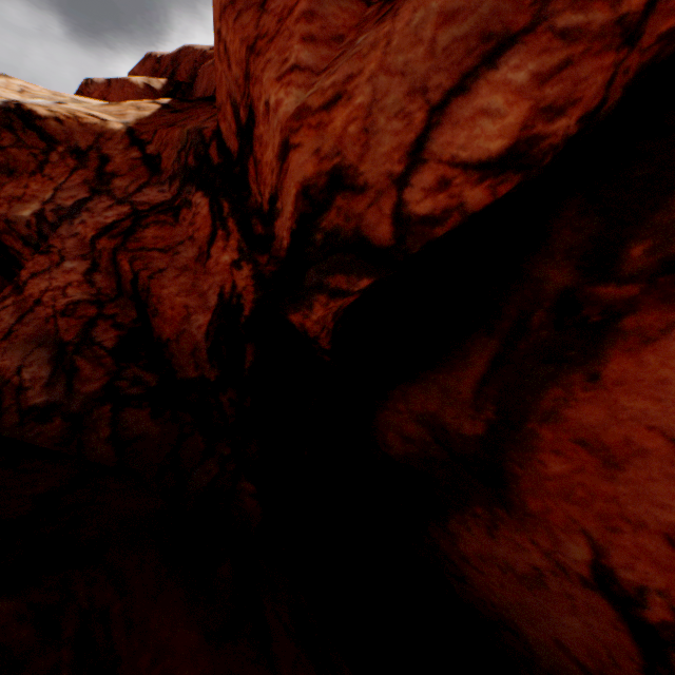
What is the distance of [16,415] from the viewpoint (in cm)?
521

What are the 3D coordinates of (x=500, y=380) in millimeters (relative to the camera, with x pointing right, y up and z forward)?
(2156, -565, 4465)

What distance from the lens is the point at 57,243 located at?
5926 millimetres

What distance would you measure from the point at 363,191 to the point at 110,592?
15.8 feet

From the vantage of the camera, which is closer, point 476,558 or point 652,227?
point 652,227

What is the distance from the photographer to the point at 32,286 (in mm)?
5766

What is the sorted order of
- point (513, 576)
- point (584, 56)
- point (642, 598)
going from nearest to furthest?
point (584, 56) → point (642, 598) → point (513, 576)

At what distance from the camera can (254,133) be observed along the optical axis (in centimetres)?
442

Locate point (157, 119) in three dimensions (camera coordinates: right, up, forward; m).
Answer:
(-3.68, 4.45, 6.90)

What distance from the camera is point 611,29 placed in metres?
2.76

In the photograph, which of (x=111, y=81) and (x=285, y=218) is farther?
(x=111, y=81)

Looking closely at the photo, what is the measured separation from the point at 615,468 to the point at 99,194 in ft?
28.8

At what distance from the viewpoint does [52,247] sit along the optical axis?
5914mm

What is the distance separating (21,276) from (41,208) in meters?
1.31

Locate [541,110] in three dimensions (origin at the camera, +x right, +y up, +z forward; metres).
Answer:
(1.85, 2.06, 3.06)

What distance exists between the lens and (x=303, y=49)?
3.73m

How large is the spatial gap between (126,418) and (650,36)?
7.50 metres

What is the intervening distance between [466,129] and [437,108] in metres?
0.39

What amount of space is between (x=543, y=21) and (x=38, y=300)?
7701 millimetres

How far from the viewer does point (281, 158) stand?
4.08m

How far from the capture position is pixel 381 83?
3480 millimetres

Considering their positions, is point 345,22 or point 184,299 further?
point 184,299

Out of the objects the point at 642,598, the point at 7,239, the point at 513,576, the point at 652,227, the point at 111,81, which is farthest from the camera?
the point at 111,81
